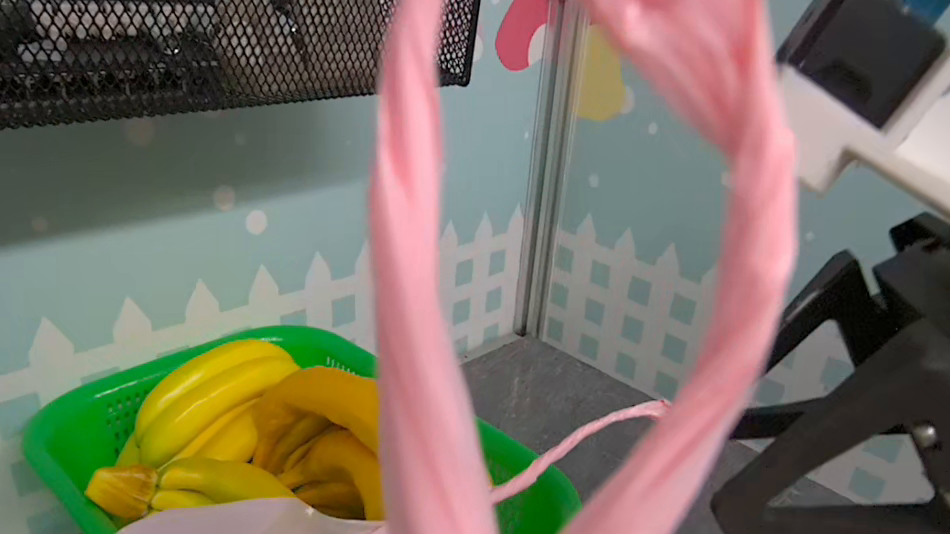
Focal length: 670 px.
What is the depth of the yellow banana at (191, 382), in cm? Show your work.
Real size ≈ 11.5 cm
Edges: (139, 409), (272, 343)
Size in pixels = √((272 − 139)² + (409 − 343)²) = 148 px
Depth = focal length × real size / size in pixels = 670 × 11.5 / 148 = 52.1 cm
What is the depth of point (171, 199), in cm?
54.6
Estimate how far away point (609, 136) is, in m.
0.807
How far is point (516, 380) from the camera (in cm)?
81.5
